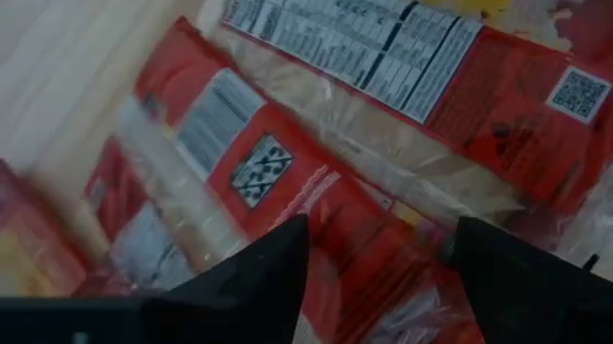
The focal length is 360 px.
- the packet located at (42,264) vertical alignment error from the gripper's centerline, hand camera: 45 millimeters down.
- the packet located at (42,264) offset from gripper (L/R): 163 millimeters to the left.
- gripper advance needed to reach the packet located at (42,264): 49 millimeters.
